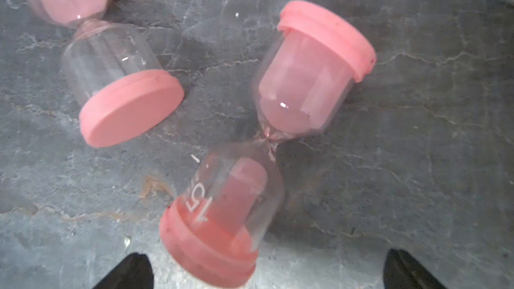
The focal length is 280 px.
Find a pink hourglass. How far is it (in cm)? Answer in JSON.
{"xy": [215, 223], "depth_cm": 10.8}
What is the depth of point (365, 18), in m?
0.14
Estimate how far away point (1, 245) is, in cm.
15.4
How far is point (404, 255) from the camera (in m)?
0.09
